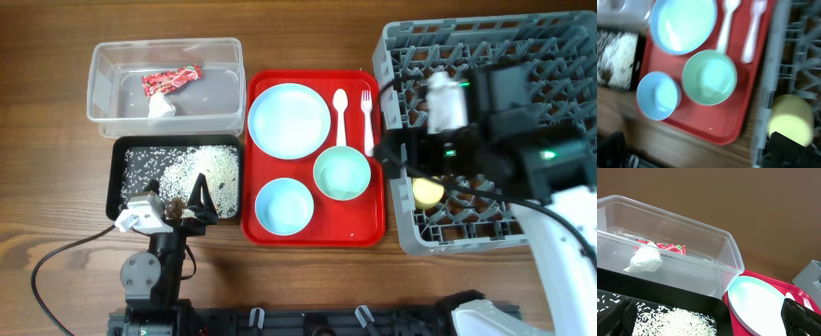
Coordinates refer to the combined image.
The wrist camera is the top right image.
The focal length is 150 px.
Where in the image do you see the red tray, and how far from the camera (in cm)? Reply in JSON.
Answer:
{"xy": [708, 126], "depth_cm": 37.2}

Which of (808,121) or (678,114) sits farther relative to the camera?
(678,114)

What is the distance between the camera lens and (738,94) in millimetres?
352

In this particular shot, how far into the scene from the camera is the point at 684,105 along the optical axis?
38.9 cm

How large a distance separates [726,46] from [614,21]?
13.42 inches

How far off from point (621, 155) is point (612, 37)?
49.4cm

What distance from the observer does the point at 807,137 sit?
0.223 m

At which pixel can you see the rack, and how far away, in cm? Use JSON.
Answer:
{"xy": [811, 55], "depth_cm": 30.4}

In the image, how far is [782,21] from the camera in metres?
0.239

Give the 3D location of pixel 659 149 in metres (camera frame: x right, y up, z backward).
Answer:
(-0.139, -0.184, -0.414)

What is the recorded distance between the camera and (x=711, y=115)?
0.370 m

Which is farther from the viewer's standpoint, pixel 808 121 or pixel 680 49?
pixel 680 49

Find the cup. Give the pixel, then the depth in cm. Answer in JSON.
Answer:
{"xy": [789, 118], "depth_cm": 22.6}

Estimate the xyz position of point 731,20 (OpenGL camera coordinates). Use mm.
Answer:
(52, 147, -356)

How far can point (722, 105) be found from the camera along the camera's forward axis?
362mm

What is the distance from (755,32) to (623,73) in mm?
389

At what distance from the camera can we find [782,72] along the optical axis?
321 mm

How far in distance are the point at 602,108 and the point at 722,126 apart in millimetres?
405

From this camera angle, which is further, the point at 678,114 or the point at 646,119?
the point at 646,119

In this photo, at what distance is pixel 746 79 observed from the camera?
34.7cm
